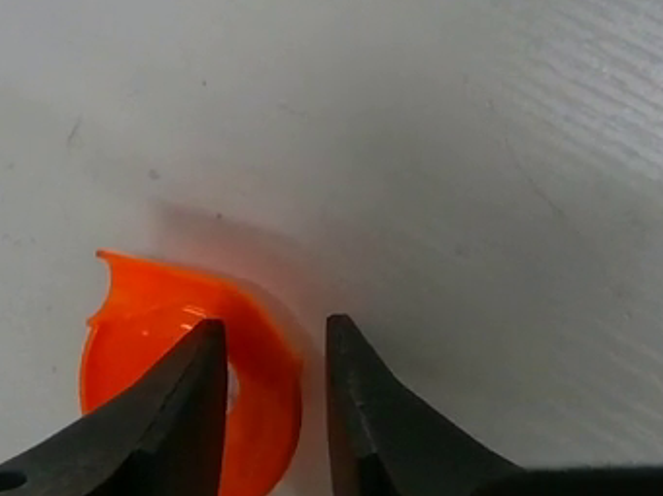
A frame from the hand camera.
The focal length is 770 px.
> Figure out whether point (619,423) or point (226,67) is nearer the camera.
Point (619,423).
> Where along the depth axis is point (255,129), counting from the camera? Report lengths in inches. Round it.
6 inches.
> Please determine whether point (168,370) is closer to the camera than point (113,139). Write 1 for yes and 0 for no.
1
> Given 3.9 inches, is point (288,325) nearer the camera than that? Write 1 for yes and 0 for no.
0
